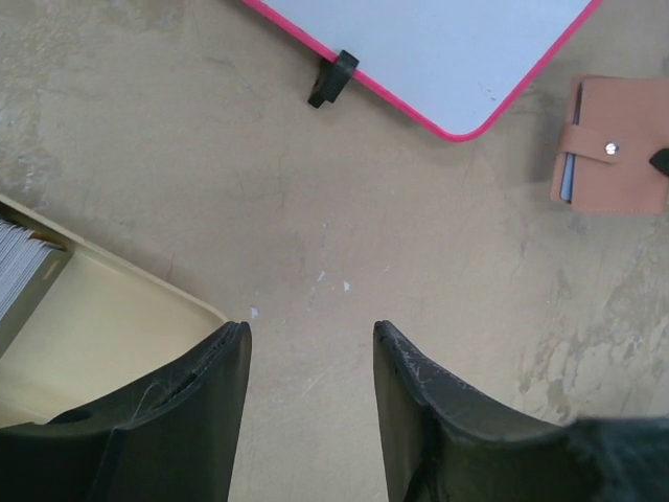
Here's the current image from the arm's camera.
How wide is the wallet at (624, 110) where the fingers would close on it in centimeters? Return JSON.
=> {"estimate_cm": 7}
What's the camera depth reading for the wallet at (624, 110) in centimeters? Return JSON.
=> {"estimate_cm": 35}
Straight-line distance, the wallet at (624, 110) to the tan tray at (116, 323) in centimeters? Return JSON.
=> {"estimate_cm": 39}
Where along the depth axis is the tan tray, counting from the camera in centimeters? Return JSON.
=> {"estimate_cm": 26}
